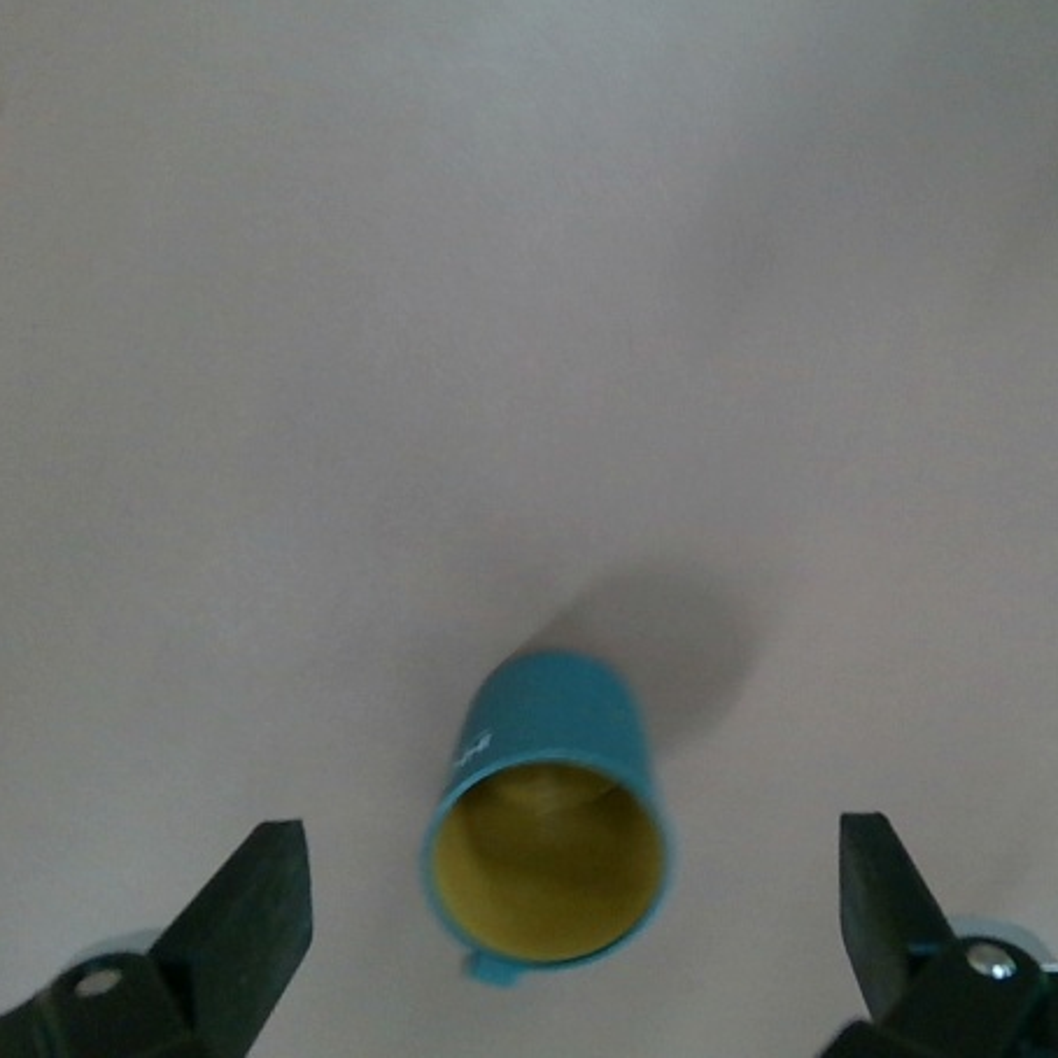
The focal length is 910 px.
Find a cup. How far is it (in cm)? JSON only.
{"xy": [548, 816], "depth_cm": 37.6}
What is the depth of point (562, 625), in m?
0.376
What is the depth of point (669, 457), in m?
0.366
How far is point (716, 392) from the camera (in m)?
0.362
